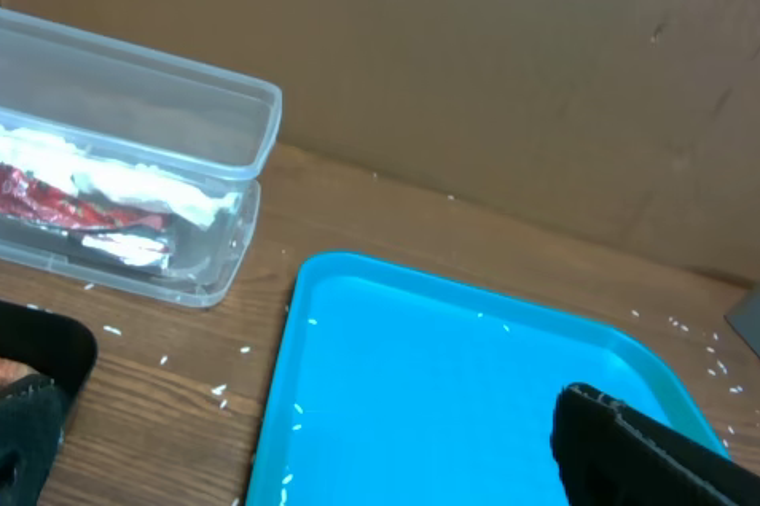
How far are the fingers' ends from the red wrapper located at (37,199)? 303 mm
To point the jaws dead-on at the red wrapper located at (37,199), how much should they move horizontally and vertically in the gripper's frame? left 177 mm; down 64 mm
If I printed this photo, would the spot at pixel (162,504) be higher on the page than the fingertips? no
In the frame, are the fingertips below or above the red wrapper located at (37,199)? below
